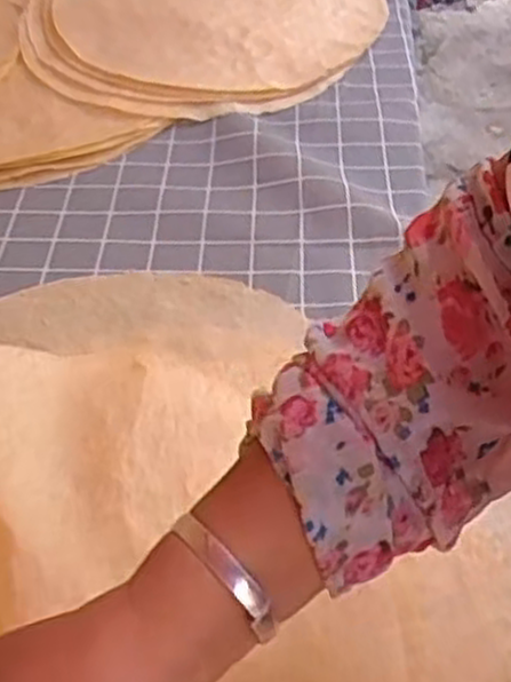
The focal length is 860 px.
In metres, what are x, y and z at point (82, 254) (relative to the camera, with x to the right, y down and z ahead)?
(-0.136, -0.069, 0.678)

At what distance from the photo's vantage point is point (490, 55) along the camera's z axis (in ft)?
8.020

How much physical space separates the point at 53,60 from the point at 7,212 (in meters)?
0.230

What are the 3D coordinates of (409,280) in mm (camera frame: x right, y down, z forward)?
(64, -25, 358)

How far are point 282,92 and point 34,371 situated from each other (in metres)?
0.410

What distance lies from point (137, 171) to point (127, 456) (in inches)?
12.44

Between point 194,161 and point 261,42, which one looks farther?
point 261,42

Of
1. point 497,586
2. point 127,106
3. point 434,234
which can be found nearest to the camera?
point 434,234

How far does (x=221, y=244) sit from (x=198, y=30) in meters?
0.331

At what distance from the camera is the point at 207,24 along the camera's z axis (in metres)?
0.901

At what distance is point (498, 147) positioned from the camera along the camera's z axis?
210.3 cm

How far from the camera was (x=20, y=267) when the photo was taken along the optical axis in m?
0.668

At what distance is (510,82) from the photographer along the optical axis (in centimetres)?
232.2

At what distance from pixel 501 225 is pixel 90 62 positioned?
629mm

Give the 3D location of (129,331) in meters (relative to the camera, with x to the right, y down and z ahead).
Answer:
(-0.090, -0.008, 0.620)

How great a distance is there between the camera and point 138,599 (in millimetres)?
331

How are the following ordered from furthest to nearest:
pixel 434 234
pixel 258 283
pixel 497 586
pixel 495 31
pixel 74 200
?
pixel 495 31 → pixel 74 200 → pixel 258 283 → pixel 497 586 → pixel 434 234

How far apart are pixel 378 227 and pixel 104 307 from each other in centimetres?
22.6

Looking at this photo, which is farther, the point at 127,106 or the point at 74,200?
the point at 127,106

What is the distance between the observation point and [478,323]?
343 millimetres

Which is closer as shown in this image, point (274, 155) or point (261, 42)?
point (274, 155)

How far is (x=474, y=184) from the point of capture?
356 millimetres

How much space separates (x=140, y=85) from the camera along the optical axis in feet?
2.714
